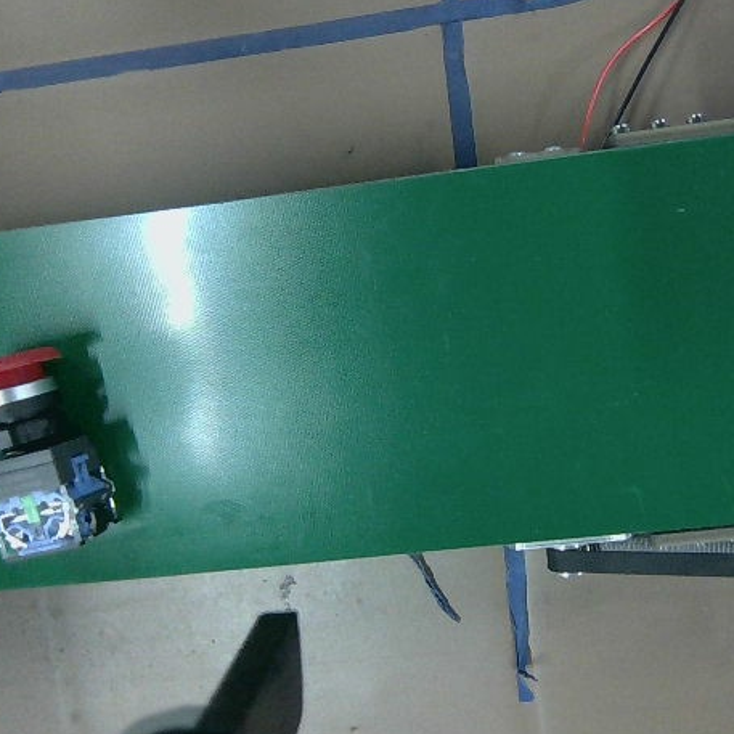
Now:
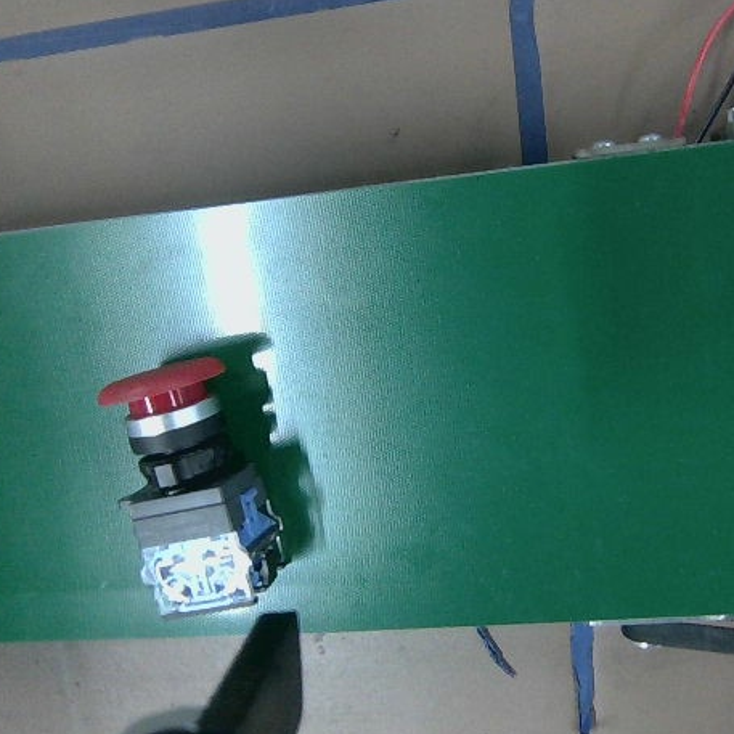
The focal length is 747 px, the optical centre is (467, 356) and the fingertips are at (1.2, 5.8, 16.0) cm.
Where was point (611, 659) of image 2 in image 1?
[542, 601]
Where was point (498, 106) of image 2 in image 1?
[436, 128]
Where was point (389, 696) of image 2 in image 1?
[349, 645]
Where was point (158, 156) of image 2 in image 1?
[140, 170]
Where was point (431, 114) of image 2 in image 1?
[379, 135]
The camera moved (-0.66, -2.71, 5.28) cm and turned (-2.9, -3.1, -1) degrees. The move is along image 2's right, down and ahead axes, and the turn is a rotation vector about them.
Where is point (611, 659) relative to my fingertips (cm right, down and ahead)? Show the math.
Same point in image 1: (542, 601)
Lens distortion: small
With the camera's turn undone = (542, 601) rotated by (2.9, 3.1, 1) degrees = (578, 563)
Shift in y = 563 - 659 = -96 px
Pixels from centre = 563 - 356 = 207 px
Depth = (focal length * move down - pixels from centre * move ahead) / shift = (747 * (-2.71) - 207 * 5.28) / (-96) = (-2024.37 - 1092.96) / (-96) = -3117.33 / (-96) = 32.5 cm
Right of the camera = (x - centre x) * depth / focal length = (611 - 467) * 32.5 / 747 = 6.3 cm
Down from the camera = (y - centre y) * depth / focal length = (659 - 356) * 32.5 / 747 = 13.2 cm
From the fingertips = (right, down, depth) - fingertips = (6.3, 13.2, 32.5) - (1.2, 5.8, 16.0) = (5.1, 7.4, 16.5) cm
Would closing now pinch that exact spot? no
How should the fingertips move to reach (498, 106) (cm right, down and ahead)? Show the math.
Same point in image 1: (436, 128)
Lens distortion: small
With the camera's turn undone = (436, 128) rotated by (2.9, 3.1, 1) degrees = (481, 86)
Shift in y = 86 - 106 = -20 px
Pixels from centre = 86 - 356 = -270 px
Depth = (focal length * move down - pixels from centre * move ahead) / shift = (747 * (-2.71) - (-270) * 5.28) / (-20) = (-2024.37 - (-1425.6)) / (-20) = -598.77 / (-20) = 29.9 cm
Right of the camera = (x - centre x) * depth / focal length = (498 - 467) * 29.9 / 747 = 1.2 cm
Down from the camera = (y - centre y) * depth / focal length = (106 - 356) * 29.9 / 747 = -10.0 cm
From the fingertips = (right, down, depth) - fingertips = (1.2, -10.0, 29.9) - (1.2, 5.8, 16.0) = (0.0, -15.8, 13.9) cm
Would closing now pinch that exact spot? no
